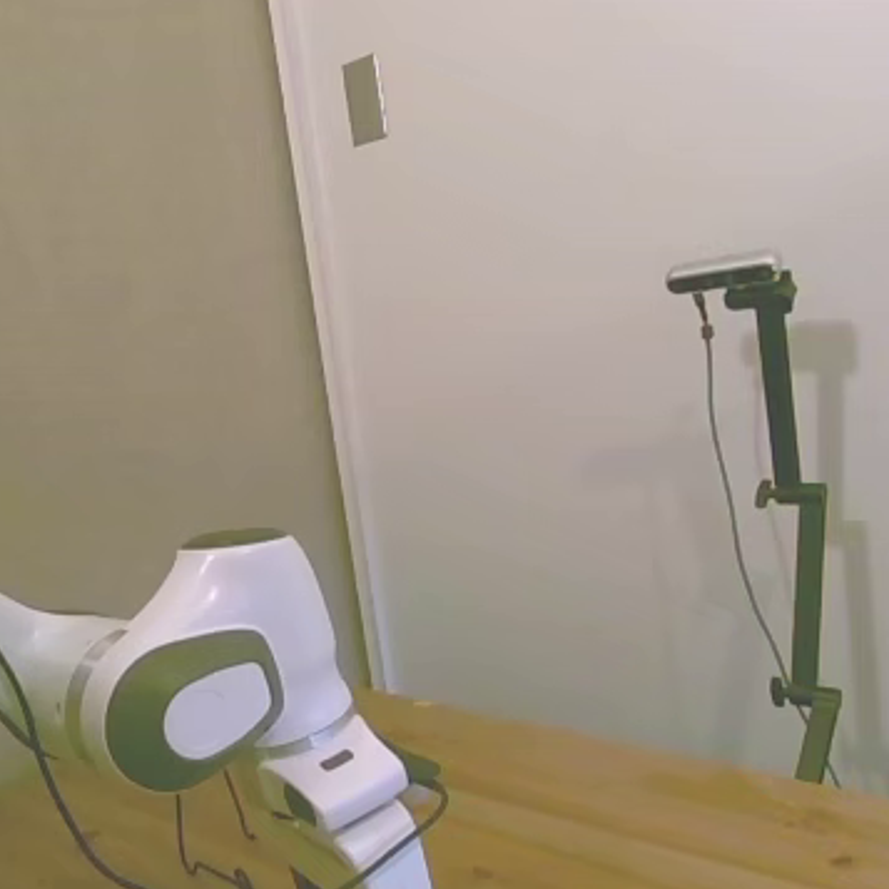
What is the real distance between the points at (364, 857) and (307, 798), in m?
0.049
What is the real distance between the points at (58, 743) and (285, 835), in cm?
18.7
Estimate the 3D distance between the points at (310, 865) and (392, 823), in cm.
11.0
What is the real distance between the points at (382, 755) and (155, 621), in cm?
16.3
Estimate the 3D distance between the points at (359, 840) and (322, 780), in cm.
4.2
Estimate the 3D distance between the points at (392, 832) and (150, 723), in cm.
16.4
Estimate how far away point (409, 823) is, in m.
0.599
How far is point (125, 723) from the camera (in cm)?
52.5
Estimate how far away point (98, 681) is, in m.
0.540
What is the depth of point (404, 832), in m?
0.596
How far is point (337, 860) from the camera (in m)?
0.626
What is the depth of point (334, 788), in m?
0.587
